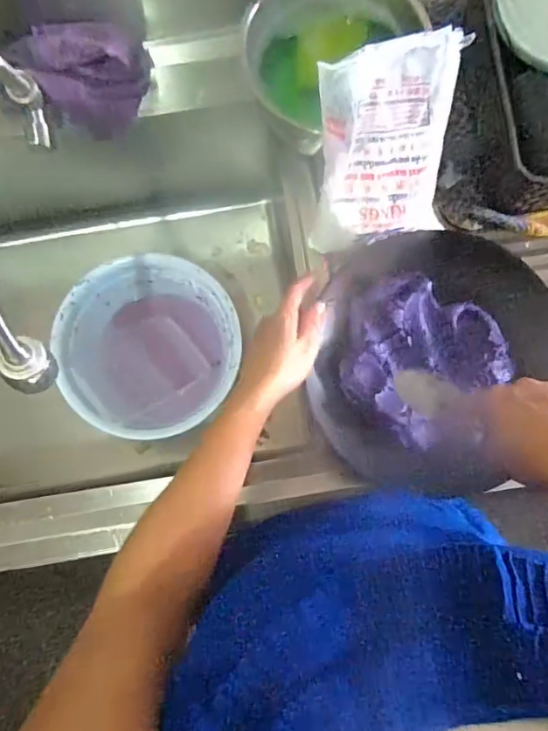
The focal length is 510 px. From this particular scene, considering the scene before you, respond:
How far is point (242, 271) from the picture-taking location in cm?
80.3

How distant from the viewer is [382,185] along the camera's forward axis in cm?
48.3

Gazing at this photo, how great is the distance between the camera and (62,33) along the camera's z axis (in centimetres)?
53.5

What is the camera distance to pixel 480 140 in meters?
0.542

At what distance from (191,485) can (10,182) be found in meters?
0.590

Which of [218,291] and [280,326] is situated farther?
[218,291]

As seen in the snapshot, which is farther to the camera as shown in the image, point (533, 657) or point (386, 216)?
point (386, 216)

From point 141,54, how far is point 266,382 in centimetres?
40.0

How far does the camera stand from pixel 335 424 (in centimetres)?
51.9

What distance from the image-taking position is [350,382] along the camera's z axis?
20.54 inches

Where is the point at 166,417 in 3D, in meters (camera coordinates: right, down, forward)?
(-0.150, 0.073, 0.712)

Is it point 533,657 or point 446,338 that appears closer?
point 533,657

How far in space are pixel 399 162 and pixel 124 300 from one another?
0.448 meters

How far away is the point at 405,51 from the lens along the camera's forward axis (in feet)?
1.424

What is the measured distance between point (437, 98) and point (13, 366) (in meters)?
0.440

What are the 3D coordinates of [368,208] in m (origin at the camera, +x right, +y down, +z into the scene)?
(0.091, -0.149, 0.493)

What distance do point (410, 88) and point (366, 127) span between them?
4.6 cm

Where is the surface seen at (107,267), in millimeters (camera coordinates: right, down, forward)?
(-223, -130, 701)

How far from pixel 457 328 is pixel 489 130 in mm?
210

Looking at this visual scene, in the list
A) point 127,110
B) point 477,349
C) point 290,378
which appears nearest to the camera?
point 290,378

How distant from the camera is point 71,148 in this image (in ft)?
2.512

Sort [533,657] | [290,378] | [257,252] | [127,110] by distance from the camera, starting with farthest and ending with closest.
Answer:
[257,252], [127,110], [290,378], [533,657]

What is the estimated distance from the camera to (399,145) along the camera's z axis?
1.528 ft
